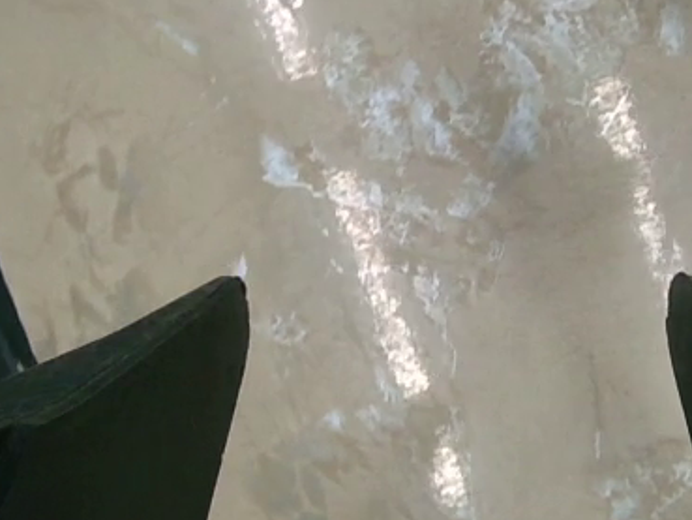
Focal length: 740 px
- Given point <32, 92> and point <421, 111>, return the one farther from the camera.
= point <32, 92>
- how much further is point <34, 119> than point <44, 451> from the cam
(Unit: millimetres)
= 261
- distance from camera to point <152, 27>? (Unit: millimetres)
= 324
- Is point <391, 121> at less than 100 millimetres from the camera?
= No.
- What depth does the camera see point <522, 434> at? (Unit: millimetres)
= 308
- Estimate how far point <421, 111> lies from point <32, 92> in the physical scene. (Unit: millimetres)
= 174
